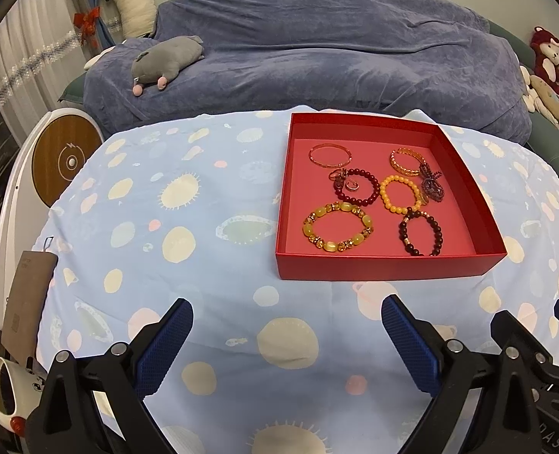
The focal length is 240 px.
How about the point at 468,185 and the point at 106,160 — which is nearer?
the point at 468,185

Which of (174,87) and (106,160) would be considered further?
(174,87)

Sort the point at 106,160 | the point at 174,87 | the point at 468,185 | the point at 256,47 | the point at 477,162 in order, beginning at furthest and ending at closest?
the point at 256,47 > the point at 174,87 > the point at 106,160 > the point at 477,162 > the point at 468,185

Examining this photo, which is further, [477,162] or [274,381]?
[477,162]

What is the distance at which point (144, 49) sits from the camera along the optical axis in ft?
2.878

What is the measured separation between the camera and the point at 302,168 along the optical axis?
0.315 metres

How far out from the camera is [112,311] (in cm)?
21.2

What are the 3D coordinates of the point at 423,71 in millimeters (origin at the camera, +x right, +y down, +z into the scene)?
(632, -694, 733)

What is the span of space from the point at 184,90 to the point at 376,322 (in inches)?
39.33

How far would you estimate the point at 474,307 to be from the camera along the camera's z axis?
17.7 cm

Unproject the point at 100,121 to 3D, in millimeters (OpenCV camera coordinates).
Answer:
(-906, -533, 849)

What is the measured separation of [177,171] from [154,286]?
0.192 metres

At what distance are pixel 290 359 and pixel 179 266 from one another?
152 millimetres

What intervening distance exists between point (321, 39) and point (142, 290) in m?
1.247

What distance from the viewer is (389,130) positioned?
0.320m

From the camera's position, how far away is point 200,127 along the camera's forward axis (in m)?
0.415

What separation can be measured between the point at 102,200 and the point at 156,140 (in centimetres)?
16.9

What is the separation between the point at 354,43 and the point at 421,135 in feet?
3.103

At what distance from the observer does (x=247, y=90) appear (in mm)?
771

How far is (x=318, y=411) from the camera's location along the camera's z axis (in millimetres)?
149

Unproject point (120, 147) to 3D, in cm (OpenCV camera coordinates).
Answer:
(-37.0, -18.5, 43.3)

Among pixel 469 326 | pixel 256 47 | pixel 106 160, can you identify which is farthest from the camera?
pixel 256 47

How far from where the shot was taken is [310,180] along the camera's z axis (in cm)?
29.9
